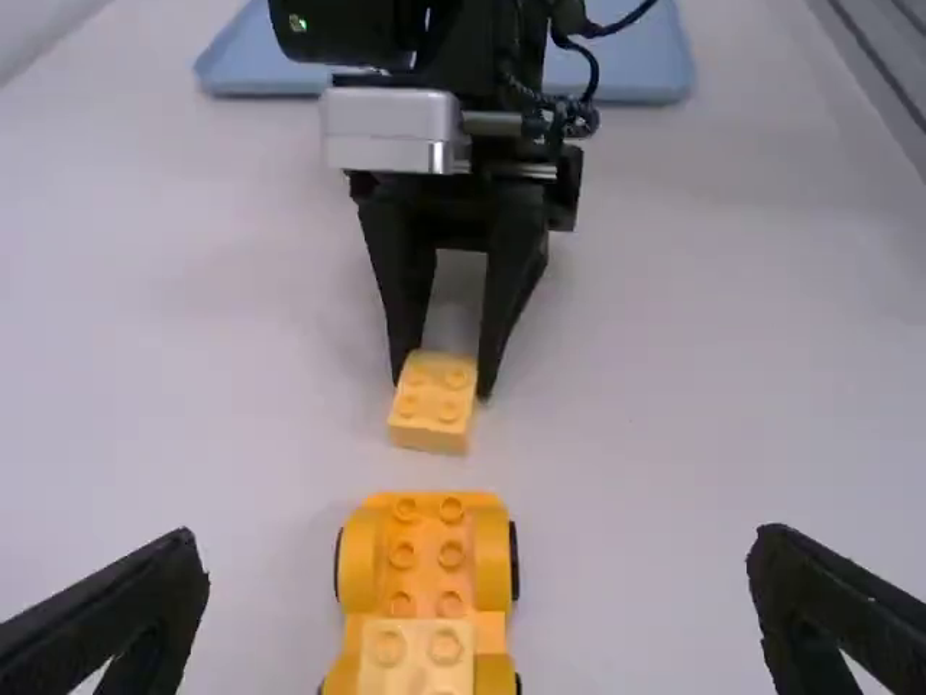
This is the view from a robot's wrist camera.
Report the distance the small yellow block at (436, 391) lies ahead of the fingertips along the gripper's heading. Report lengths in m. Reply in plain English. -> Looking down the gripper's axis, the fingertips are behind the small yellow block at (436, 391) by 0.133 meters.
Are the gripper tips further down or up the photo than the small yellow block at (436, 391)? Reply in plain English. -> The gripper tips are further down in the photo.
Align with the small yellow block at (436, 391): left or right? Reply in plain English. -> In this image, the small yellow block at (436, 391) sits on the gripper's left.
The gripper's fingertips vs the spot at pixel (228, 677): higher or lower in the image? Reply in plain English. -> In the image, the gripper's fingertips appear higher than the spot at pixel (228, 677).
